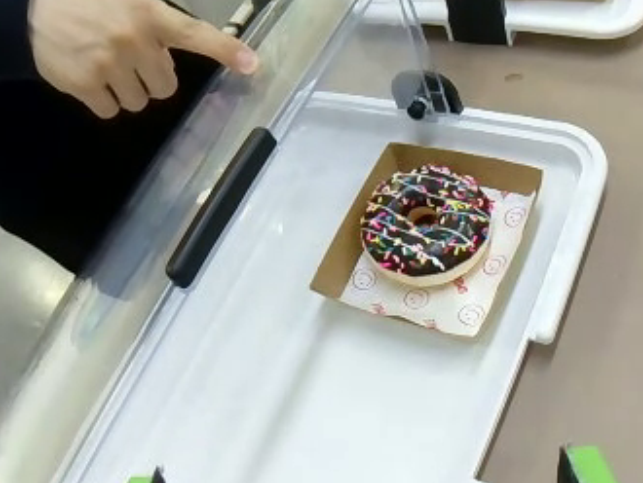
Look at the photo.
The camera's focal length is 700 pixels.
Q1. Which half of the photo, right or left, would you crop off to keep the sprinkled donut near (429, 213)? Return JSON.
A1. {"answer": "left"}

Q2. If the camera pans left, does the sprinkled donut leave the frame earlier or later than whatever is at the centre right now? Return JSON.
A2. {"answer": "earlier"}

